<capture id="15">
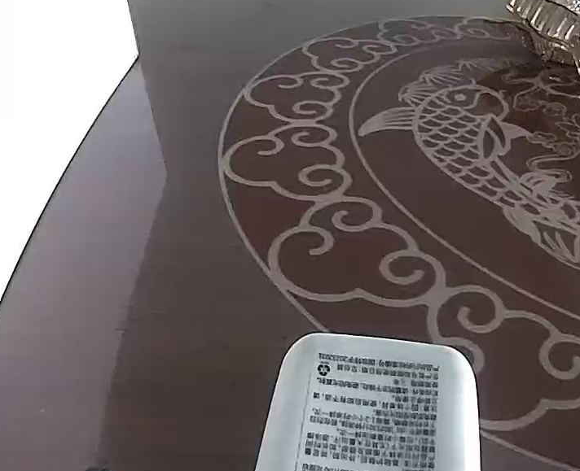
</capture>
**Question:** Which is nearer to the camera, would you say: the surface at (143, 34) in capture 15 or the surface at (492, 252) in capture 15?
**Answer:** the surface at (492, 252) in capture 15

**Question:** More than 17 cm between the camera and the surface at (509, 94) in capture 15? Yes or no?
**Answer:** yes

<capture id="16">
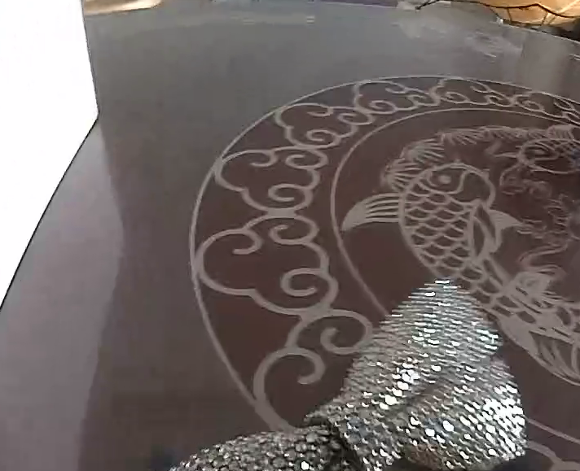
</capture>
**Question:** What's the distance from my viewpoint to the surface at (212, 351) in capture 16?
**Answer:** 15.1 cm

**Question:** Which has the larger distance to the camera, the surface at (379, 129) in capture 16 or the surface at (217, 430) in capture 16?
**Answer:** the surface at (379, 129) in capture 16

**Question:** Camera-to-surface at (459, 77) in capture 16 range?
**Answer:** 33.4 cm

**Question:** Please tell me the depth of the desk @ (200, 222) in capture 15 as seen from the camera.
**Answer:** 17.7 cm

